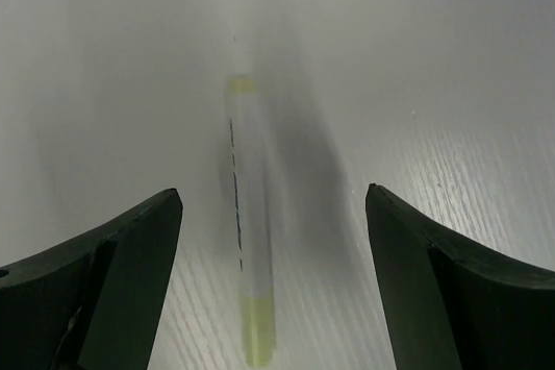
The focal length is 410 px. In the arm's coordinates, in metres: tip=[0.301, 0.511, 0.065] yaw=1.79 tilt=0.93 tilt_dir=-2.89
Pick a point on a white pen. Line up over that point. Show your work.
White pen: pixel (258, 328)
Where the gripper would land: (279, 189)
Gap right in the picture ≈ -0.010 m
Gap up in the picture ≈ -0.061 m
Picture right, in the arm's axes = (cos(yaw), sin(yaw)) = (cos(1.79), sin(1.79)) = (-0.217, 0.976)
Picture up, in the arm's axes = (-sin(yaw), cos(yaw)) = (-0.976, -0.217)
Move = gap right · picture right + gap up · picture up = -0.010 · (-0.217, 0.976) + (-0.061) · (-0.976, -0.217) = (0.062, 0.003) m
Goal = tip + move = (0.301, 0.511) + (0.062, 0.003) = (0.363, 0.514) m
Length of the move = √(0.062² + 0.003²) = 0.062 m
Lined up before moving (within 0.02 m)? 0.062 ≥ 0.02, so no
